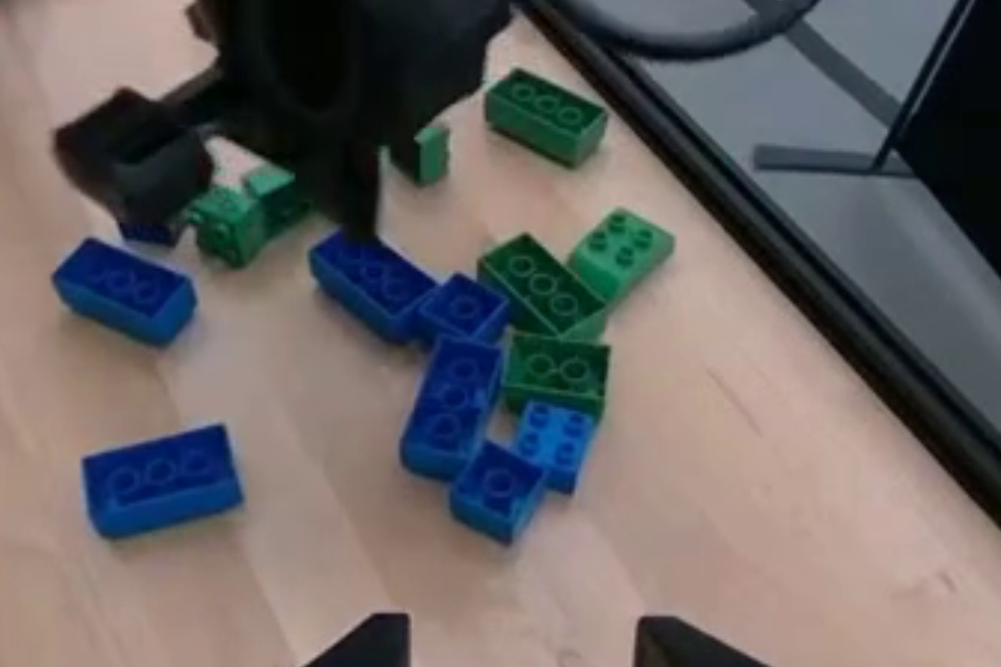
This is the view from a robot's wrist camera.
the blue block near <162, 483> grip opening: 1.5 in
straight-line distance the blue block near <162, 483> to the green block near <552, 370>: 7.1 in
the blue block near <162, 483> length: 2.5 in
